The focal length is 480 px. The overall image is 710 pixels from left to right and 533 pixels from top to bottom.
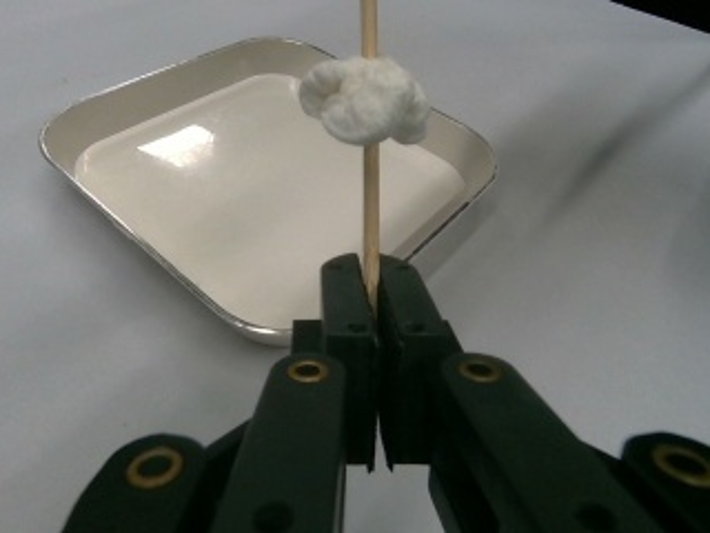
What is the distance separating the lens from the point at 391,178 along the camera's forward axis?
222 millimetres

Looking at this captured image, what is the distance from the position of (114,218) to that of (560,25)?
37.6 cm

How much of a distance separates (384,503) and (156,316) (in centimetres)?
9.2

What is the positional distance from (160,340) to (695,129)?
12.79 inches

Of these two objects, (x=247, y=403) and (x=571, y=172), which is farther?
(x=571, y=172)

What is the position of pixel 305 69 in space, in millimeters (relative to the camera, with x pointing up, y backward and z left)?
(107, -261, 28)

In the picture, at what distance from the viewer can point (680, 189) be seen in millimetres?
259

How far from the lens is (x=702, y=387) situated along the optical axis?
0.18 meters

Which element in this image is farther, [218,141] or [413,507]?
[218,141]

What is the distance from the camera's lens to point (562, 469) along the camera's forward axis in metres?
0.05

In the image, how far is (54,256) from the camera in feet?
0.54

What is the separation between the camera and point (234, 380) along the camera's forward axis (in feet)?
0.48

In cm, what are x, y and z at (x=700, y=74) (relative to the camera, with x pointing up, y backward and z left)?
(13.6, -36.0, -24.2)

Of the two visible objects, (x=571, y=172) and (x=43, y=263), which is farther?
(x=571, y=172)

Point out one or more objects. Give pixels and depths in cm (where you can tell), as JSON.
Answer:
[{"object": "shallow white tray", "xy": [118, 105], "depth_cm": 20.6}, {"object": "thin wooden skewer", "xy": [371, 209]}]

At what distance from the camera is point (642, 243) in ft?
0.74

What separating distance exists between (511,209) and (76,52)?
0.802ft

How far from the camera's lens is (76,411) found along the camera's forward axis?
5.15 inches
